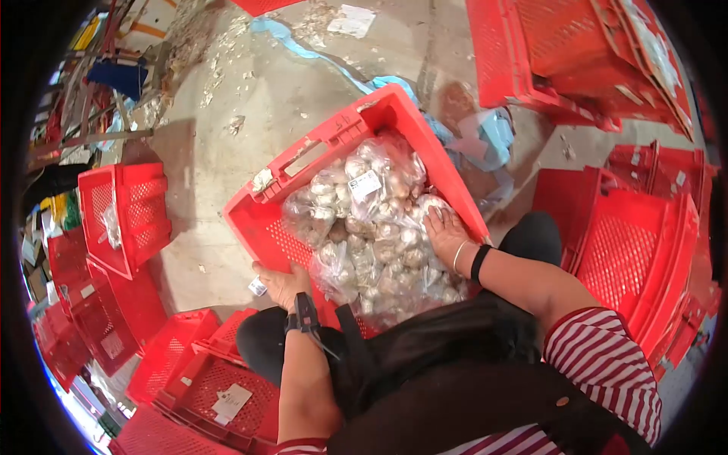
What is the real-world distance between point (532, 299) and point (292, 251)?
51.9 centimetres

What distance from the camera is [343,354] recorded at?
0.381m

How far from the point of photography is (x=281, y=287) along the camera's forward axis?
0.417 metres

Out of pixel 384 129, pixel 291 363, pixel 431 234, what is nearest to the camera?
pixel 291 363

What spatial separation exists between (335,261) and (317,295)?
0.100 meters

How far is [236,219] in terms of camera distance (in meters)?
0.440

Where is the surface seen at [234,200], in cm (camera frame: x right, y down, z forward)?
(-27.0, -5.6, 39.5)

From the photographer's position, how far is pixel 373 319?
62.3 cm

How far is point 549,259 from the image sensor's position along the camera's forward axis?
401mm

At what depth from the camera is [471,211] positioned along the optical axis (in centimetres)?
40.6

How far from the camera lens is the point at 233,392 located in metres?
0.460

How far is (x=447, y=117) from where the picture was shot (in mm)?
635

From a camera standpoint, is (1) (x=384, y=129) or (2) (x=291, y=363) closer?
(2) (x=291, y=363)

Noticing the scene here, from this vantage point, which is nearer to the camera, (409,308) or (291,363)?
(291,363)

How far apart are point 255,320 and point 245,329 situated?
0.098 feet

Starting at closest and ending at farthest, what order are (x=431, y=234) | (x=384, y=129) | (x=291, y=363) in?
(x=291, y=363) → (x=431, y=234) → (x=384, y=129)

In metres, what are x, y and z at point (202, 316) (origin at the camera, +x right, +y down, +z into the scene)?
(-0.780, 0.398, 0.799)

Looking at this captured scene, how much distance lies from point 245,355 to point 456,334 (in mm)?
395

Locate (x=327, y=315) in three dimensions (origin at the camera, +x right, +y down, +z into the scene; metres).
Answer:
(-0.111, 0.210, 0.537)

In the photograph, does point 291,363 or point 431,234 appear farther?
point 431,234

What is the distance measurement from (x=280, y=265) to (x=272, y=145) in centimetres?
39.7

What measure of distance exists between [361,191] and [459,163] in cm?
36.3

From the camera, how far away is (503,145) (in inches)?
23.47
